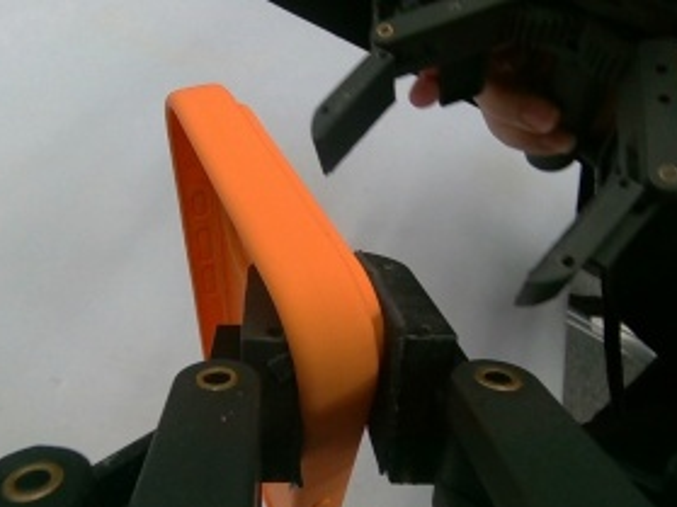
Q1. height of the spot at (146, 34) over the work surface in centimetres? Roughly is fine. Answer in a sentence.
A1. Relative to the work surface, the height of the spot at (146, 34) is 0 centimeters.

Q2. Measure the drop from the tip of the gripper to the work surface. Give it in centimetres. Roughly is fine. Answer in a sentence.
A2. The tool tip's height over the work surface is 15 centimeters.

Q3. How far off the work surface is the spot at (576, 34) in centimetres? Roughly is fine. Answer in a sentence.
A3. The spot at (576, 34) is 17 centimeters above the work surface.

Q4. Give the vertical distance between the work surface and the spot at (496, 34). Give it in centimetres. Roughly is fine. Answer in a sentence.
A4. The spot at (496, 34) is 16 centimeters above the work surface.

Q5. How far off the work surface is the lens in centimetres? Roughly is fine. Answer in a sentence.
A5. The lens's height over the work surface is 24 centimeters.

